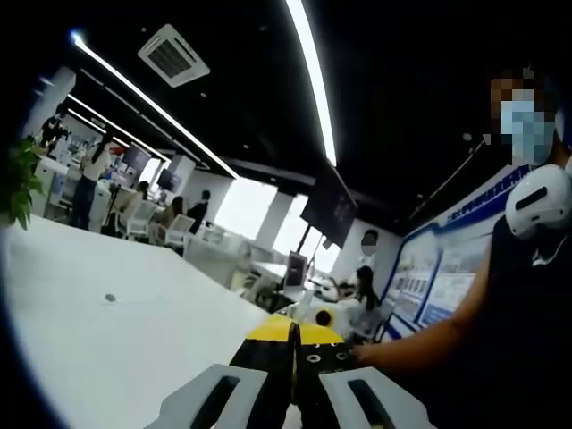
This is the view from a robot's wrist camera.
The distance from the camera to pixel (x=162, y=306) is 0.5 m.
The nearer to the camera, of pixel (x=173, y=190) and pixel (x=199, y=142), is pixel (x=173, y=190).
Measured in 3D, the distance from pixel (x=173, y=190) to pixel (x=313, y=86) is 3.0 m.
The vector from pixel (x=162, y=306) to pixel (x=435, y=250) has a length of 2.9 m.
